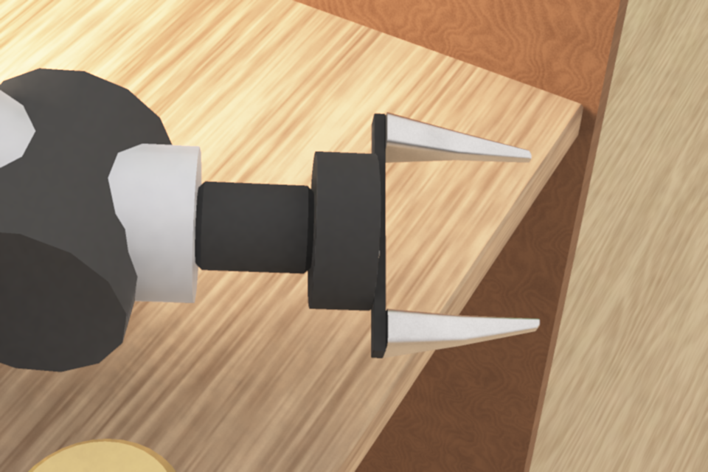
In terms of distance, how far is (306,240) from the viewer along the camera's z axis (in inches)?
22.65

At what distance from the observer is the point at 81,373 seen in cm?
66.6

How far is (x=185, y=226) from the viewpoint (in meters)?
0.554

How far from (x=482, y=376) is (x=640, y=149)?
0.788m

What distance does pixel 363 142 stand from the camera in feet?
2.603

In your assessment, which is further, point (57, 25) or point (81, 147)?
point (57, 25)

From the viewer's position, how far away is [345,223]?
0.559 metres

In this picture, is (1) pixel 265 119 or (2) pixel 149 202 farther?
(1) pixel 265 119

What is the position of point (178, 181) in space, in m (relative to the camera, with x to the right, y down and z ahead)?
(-0.080, -0.025, 0.559)

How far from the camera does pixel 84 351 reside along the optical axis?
57.1 cm

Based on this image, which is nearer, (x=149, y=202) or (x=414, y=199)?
(x=149, y=202)

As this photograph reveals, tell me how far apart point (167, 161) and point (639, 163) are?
4.199ft

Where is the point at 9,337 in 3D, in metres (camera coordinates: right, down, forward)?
(-0.160, 0.047, 0.569)

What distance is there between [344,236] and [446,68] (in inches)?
12.42

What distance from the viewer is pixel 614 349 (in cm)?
151.8

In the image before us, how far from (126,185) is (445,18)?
0.346m

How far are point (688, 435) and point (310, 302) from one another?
37.94 inches

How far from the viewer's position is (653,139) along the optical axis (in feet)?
5.843

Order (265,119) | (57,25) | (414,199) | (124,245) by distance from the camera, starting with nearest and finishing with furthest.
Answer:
(124,245) < (414,199) < (265,119) < (57,25)

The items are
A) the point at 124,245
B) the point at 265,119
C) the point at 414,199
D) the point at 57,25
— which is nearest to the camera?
the point at 124,245

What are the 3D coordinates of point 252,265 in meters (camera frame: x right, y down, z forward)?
(-0.048, 0.014, 0.582)

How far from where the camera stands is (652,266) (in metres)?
1.613

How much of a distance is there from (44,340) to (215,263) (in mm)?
86
